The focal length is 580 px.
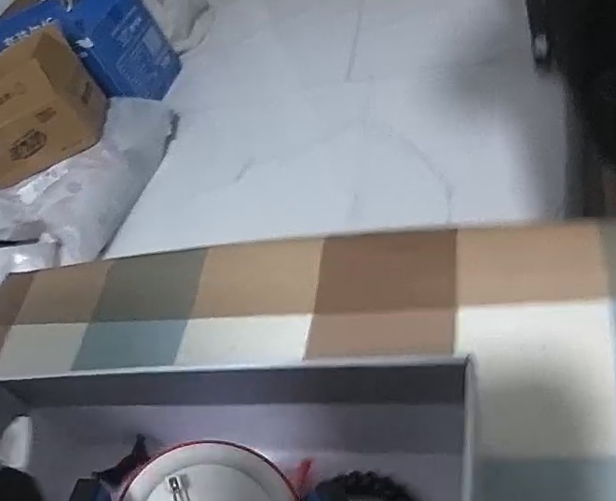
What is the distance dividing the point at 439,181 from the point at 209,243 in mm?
393

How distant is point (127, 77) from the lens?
1.226 meters

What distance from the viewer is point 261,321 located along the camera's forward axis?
259mm

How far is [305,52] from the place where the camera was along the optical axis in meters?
1.274

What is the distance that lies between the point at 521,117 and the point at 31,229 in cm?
92.3

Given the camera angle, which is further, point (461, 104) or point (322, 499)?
point (461, 104)

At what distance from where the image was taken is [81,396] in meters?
0.201

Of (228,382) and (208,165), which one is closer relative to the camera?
(228,382)

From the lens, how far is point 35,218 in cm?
99.6

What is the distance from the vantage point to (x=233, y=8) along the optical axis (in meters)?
1.586

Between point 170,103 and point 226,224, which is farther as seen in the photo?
point 170,103

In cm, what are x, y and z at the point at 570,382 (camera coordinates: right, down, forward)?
(9.8, 4.4, 19.1)

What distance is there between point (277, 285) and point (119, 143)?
0.915 meters

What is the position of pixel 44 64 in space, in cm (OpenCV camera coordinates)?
(-46.7, -36.2, 94.8)

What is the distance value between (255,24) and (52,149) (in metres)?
0.680

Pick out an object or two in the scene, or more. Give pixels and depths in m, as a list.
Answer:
- grey tray [243, 387]: 0.175 m

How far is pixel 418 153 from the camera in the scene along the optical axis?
3.084ft

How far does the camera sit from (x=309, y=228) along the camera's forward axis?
0.911 m
